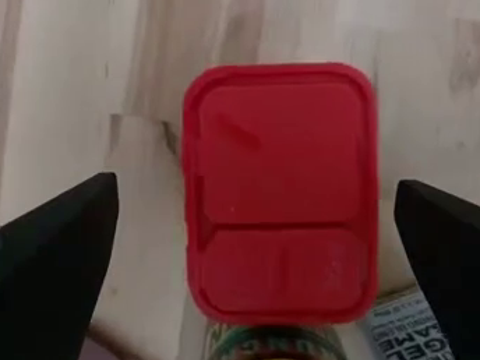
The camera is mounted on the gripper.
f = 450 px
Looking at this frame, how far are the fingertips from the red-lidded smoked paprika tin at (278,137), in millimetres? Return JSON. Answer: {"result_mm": 15}
